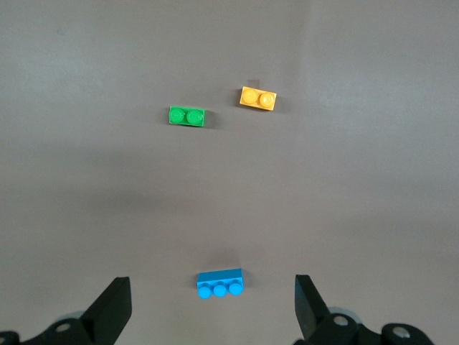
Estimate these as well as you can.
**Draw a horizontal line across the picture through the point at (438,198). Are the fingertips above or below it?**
below

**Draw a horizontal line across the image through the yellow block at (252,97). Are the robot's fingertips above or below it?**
below

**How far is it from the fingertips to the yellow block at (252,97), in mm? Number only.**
393

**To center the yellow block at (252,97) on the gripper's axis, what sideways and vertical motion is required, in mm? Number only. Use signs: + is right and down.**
[47, -172]

